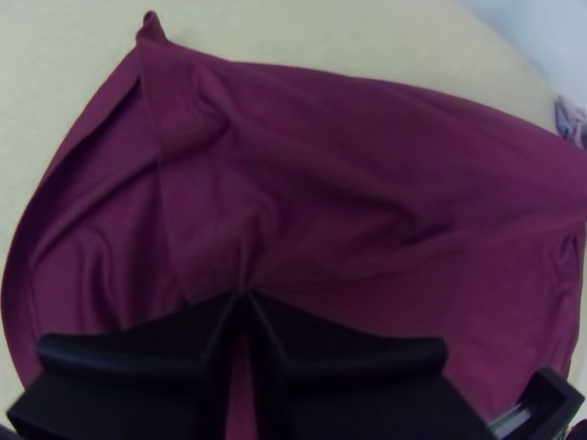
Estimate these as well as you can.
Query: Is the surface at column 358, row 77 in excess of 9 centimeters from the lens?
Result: Yes.
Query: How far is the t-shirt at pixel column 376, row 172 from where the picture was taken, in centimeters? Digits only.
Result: 14.6
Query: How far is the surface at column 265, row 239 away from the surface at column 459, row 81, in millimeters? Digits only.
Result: 232
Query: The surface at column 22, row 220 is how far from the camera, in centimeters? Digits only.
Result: 9.2
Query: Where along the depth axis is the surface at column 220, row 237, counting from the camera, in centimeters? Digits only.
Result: 11.9
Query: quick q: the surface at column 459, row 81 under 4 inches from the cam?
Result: No.
